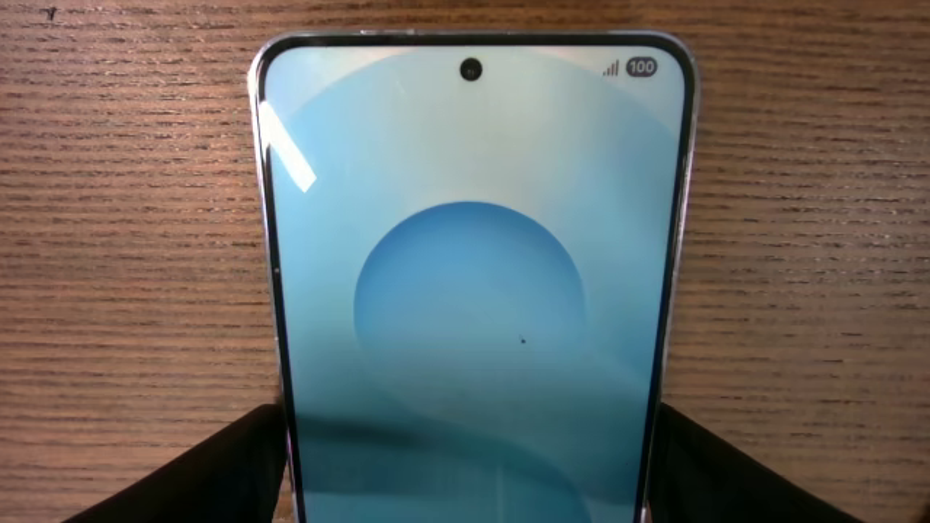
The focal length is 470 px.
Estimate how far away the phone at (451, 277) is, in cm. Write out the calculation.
Real size ≈ 7.0 cm
Edges: (271, 277), (674, 277)
Size in the image = 674 - 271 = 403 px
Distance = focal length * real size / size in the image = 470 * 7.0 / 403 = 8.2 cm
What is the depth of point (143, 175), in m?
0.089
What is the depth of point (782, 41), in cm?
8.2
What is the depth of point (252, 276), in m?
0.093
